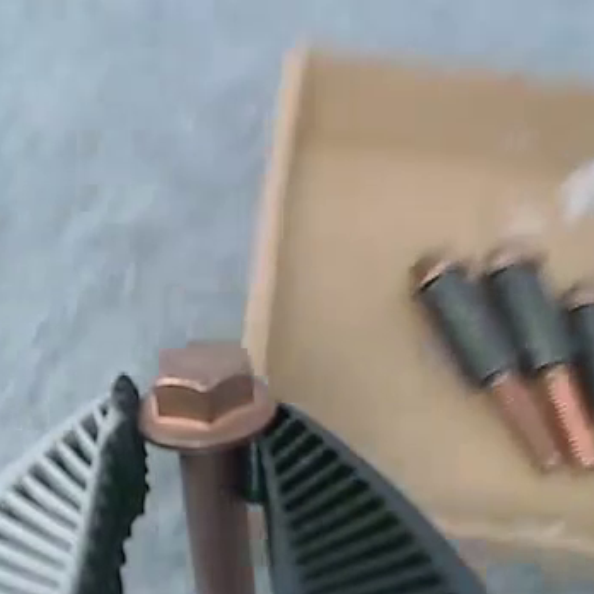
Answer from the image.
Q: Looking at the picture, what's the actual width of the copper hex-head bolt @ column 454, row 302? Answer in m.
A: 0.016 meters
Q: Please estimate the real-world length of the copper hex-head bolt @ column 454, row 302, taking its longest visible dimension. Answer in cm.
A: 7.2 centimeters
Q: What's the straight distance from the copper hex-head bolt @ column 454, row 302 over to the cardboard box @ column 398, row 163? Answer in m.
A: 0.073 meters
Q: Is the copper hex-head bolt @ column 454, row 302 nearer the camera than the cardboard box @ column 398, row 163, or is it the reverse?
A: The copper hex-head bolt
